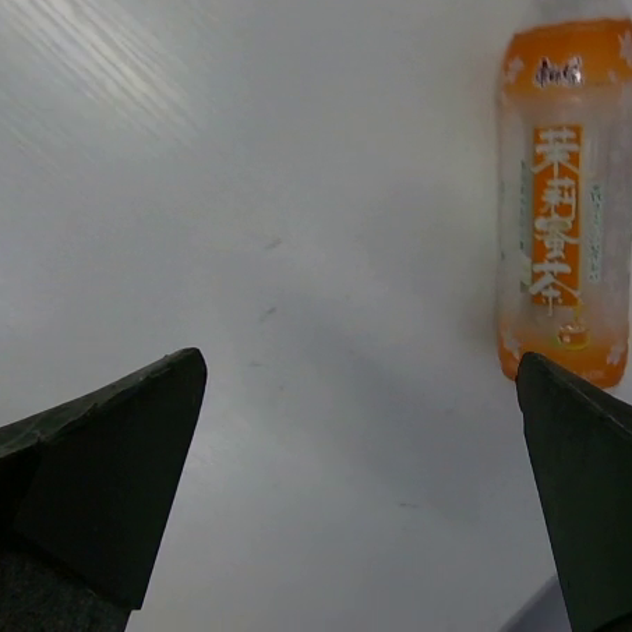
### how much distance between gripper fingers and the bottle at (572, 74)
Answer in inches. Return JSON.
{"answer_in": 6.5}

